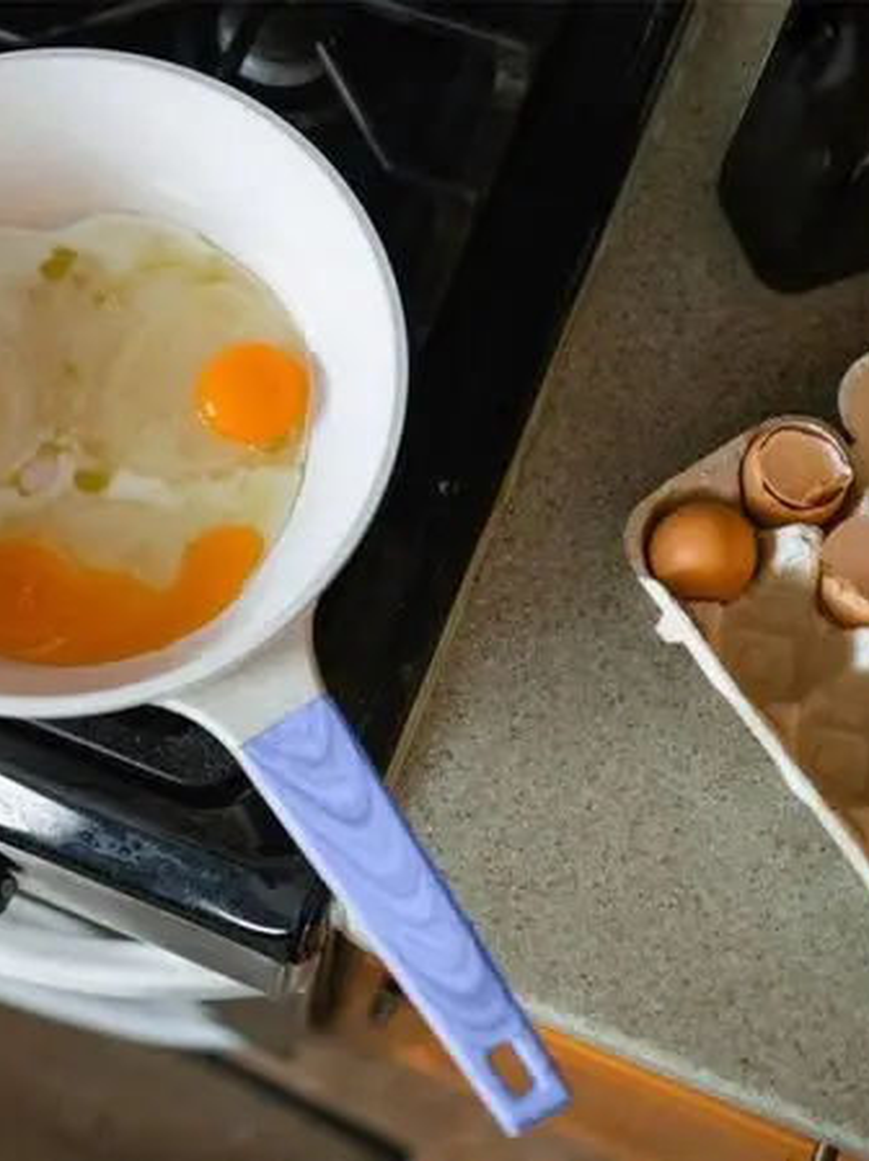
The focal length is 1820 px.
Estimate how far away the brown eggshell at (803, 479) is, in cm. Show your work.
Endpoints: (738, 472), (854, 472)
True size: about 4.1 cm
Apparent size = 854 - 738 = 116 px
Depth = focal length * true size / apparent size = 1820 * 4.1 / 116 = 64.3 cm
